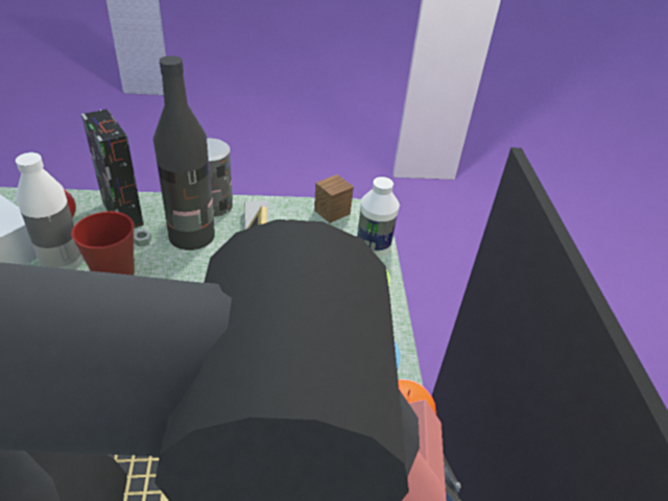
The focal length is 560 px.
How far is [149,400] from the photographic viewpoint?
23.2cm

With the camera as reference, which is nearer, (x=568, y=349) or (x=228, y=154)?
(x=568, y=349)

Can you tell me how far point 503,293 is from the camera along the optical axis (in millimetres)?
1023

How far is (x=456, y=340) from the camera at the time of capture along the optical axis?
1298mm

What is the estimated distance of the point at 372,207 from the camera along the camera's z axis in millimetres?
876

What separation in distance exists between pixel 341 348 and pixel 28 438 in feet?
0.441

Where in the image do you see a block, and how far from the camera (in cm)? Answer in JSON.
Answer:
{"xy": [333, 198], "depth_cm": 96.0}

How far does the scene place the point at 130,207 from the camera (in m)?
0.916

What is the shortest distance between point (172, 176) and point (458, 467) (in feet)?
2.937

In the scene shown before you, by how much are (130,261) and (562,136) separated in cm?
234.6

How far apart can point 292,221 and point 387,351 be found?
0.269 ft

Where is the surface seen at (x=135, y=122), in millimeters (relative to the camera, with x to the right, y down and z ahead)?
(-868, -558, 2464)

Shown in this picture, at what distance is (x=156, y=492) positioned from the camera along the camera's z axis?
605 millimetres

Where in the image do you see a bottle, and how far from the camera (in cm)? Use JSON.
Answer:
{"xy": [183, 164], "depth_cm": 80.7}

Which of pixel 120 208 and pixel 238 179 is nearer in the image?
pixel 120 208

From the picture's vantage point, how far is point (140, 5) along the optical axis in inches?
94.35

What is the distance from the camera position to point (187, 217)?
2.852 ft

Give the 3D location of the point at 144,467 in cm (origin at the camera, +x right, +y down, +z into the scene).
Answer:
(-20.9, 23.9, 62.4)

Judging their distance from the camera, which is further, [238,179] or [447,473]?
[238,179]
